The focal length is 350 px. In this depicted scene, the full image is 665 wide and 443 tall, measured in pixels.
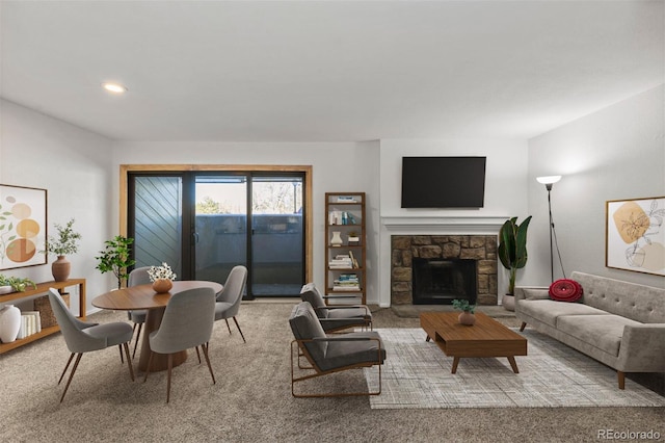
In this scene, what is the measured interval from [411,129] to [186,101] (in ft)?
9.96

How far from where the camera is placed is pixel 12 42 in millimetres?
2584

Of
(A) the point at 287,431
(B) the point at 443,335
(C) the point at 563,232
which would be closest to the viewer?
(A) the point at 287,431

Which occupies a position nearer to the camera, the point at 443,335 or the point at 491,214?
the point at 443,335

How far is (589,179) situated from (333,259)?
147 inches

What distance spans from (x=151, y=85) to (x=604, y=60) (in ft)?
13.3

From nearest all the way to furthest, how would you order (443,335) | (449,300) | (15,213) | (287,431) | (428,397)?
(287,431)
(428,397)
(443,335)
(15,213)
(449,300)

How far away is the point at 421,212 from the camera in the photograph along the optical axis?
5809 mm

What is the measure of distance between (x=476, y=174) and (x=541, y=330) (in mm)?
2672

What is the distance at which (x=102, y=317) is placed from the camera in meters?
5.10

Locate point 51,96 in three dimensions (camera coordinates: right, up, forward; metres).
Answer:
(-2.98, 1.33, 3.74)

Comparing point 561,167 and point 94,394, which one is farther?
point 561,167

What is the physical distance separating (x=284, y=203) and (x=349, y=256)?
1.48 metres

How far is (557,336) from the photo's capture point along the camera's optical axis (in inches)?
144

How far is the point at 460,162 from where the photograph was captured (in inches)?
225

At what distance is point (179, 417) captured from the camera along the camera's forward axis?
252 centimetres

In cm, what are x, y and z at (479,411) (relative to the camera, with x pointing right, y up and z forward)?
(108, -139, 259)

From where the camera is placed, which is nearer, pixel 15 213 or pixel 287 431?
pixel 287 431

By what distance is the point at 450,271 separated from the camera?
19.6 ft

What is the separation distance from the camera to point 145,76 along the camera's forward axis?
3197 mm

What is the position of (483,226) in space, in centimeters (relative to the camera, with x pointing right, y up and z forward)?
(248, -8, 579)

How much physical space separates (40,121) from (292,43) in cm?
379

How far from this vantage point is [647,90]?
362cm
